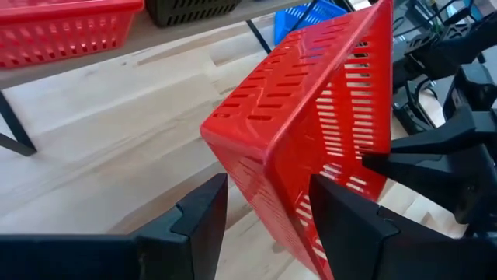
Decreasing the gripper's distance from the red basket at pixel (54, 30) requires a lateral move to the left.
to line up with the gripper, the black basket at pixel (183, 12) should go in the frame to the right.
